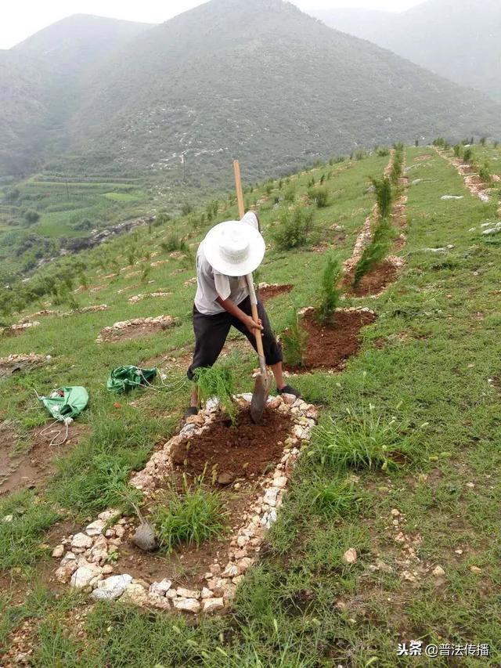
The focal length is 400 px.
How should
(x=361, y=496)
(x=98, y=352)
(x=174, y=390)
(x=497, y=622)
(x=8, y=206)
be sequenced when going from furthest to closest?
1. (x=8, y=206)
2. (x=98, y=352)
3. (x=174, y=390)
4. (x=361, y=496)
5. (x=497, y=622)

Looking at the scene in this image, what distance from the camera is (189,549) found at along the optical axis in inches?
112

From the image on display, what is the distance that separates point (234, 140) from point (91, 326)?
54710 millimetres

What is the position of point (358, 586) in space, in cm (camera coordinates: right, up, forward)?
(63, -148, 237)

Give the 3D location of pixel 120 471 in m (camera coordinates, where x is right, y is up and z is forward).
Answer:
(-1.15, -1.22, 3.57)

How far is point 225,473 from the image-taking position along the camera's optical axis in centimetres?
336

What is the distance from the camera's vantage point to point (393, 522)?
8.89ft

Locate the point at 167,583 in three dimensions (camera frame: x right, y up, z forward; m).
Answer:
(-0.53, -1.60, 2.59)

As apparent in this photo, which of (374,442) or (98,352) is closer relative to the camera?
(374,442)

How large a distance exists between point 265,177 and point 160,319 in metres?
42.8

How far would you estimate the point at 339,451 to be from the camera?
322 cm

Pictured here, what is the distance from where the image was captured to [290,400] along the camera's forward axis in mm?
3967

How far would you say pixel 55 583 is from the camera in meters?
2.71

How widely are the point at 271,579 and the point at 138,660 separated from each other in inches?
33.1

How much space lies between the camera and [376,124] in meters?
57.4

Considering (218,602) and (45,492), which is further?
(45,492)

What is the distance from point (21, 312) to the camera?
13.2 meters

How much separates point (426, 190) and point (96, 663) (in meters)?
12.6

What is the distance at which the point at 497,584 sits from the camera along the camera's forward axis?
2281mm

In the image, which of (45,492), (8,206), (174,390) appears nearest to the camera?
(45,492)

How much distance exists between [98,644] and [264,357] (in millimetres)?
2480

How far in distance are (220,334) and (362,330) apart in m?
2.18

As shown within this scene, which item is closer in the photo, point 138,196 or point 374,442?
point 374,442
